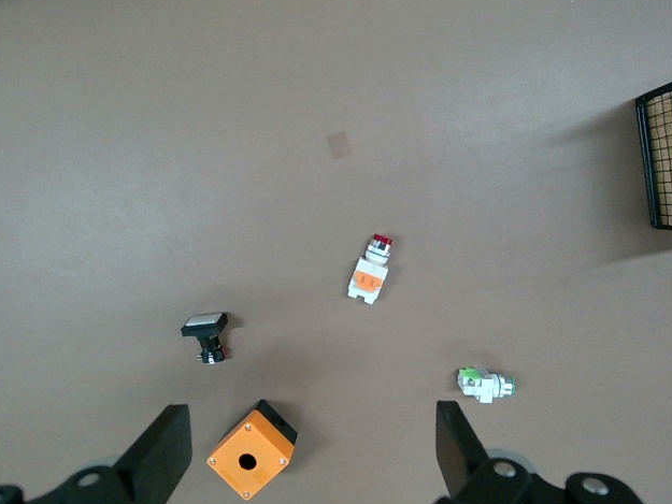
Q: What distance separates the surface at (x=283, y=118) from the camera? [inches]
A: around 20.0 in
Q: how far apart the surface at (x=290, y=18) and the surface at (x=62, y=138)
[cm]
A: around 32.4 cm
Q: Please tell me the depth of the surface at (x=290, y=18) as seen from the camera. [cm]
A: around 49.3 cm
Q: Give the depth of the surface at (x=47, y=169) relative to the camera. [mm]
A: around 537 mm
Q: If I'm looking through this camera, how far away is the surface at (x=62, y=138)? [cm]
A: around 53.1 cm
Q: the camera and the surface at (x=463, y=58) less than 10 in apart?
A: no
